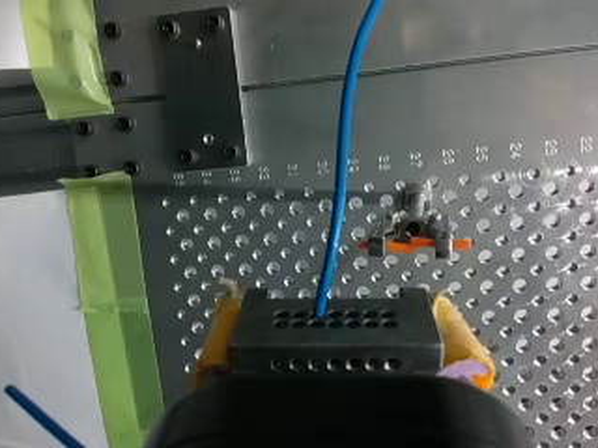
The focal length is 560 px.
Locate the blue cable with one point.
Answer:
[337, 185]

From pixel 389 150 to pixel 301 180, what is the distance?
60mm

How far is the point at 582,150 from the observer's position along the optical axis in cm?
33.2

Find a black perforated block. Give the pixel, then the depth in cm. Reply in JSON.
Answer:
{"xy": [335, 336], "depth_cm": 10.5}

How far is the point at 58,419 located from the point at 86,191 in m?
0.18

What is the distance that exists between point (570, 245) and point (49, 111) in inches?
13.99

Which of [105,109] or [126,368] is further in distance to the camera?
[126,368]

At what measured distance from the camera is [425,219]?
241 mm

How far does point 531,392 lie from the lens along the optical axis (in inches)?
14.13

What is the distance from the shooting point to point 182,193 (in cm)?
38.8

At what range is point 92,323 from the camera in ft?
1.37

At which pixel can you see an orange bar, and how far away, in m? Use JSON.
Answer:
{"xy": [413, 245], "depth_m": 0.205}

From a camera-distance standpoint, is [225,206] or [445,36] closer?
[445,36]

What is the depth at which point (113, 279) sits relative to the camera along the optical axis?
40.8 centimetres

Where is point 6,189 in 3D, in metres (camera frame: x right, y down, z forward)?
(-0.209, -0.025, 0.417)

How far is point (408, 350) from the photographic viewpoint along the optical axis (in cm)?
10.2

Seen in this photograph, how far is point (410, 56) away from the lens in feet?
1.13

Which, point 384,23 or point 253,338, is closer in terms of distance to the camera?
point 253,338

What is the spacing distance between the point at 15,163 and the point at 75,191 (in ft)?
0.17

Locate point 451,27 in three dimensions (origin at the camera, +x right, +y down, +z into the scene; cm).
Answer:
(9.1, -11.8, 33.7)
